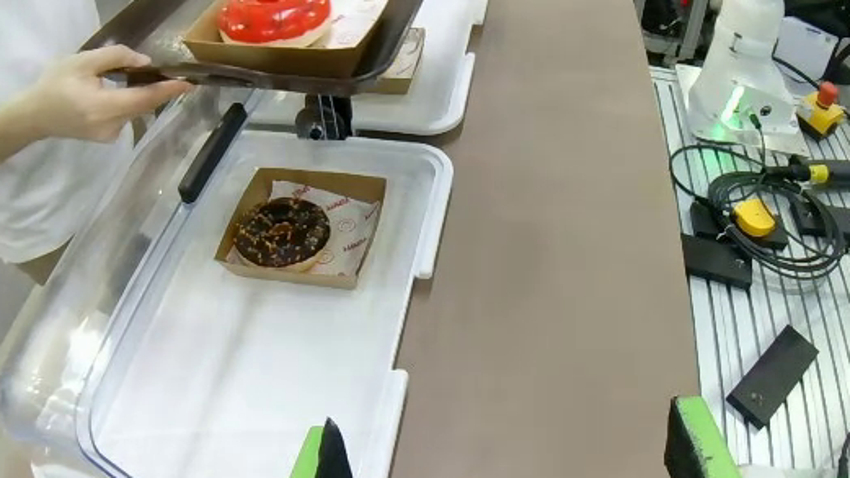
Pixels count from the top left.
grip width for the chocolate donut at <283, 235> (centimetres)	9
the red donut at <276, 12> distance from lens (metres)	0.47
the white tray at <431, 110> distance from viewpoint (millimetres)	710
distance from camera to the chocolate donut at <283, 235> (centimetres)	55
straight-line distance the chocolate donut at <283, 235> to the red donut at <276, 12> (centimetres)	21
